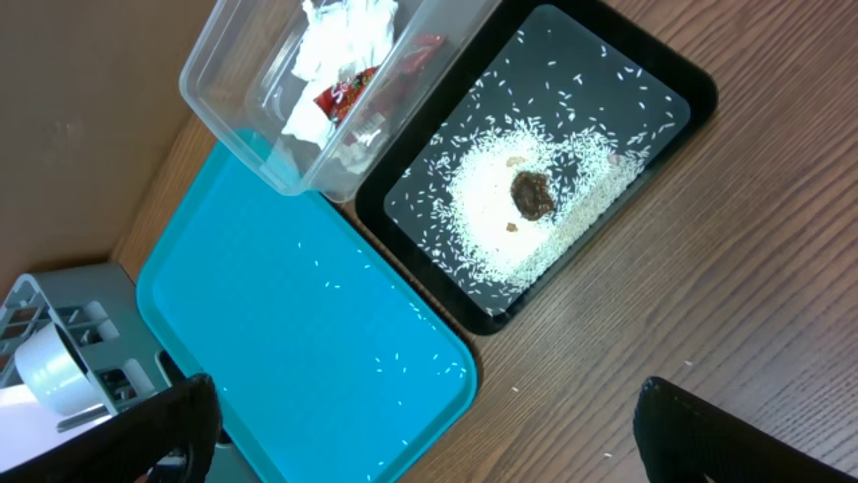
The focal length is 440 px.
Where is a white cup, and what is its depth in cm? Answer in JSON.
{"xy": [48, 366], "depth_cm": 47.7}
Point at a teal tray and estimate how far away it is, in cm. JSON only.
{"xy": [282, 310], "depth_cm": 50.4}
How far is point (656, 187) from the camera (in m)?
0.358
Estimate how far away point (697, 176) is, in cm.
34.7
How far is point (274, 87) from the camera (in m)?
0.484
